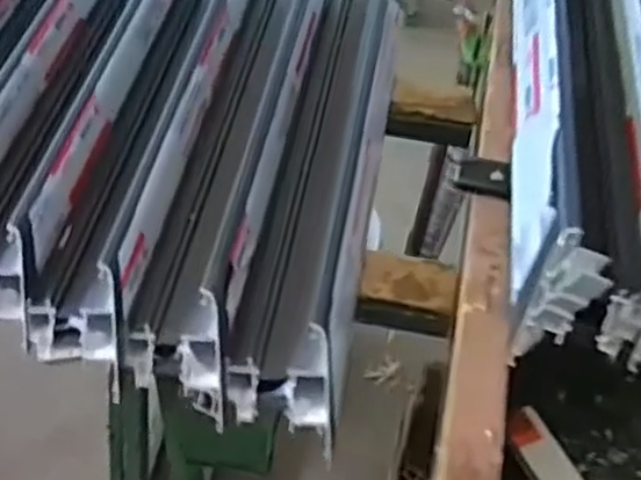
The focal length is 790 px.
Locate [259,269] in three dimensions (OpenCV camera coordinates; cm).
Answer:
(-5.0, 2.4, 64.0)

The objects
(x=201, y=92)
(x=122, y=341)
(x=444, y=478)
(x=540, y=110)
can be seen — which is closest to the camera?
(x=444, y=478)

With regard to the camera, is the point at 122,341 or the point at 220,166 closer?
the point at 122,341

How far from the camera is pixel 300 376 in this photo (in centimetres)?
58.0

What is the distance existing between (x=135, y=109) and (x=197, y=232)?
170 mm

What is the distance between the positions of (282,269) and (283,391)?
10.6cm

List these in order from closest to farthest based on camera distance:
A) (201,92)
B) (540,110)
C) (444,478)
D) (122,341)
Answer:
(444,478)
(122,341)
(540,110)
(201,92)

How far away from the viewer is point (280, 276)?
0.641 m

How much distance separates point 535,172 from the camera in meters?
0.626

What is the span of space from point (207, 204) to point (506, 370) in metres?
0.277

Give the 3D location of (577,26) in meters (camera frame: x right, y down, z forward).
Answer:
(0.239, -0.200, 0.759)

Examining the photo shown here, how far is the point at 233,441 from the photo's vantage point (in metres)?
0.927

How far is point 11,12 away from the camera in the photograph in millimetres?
819

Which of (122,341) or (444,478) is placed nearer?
(444,478)

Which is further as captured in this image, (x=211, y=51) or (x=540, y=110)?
(x=211, y=51)

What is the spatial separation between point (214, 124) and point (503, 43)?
301mm

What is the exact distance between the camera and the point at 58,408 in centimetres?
134.8

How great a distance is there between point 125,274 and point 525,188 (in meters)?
0.319

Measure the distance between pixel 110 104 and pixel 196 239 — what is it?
6.98 inches

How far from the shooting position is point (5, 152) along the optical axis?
69.4 centimetres

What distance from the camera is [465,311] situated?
24.49 inches

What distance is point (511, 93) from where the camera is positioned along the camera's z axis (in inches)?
29.32

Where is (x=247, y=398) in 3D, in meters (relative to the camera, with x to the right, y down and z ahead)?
(-0.055, 0.118, 0.595)
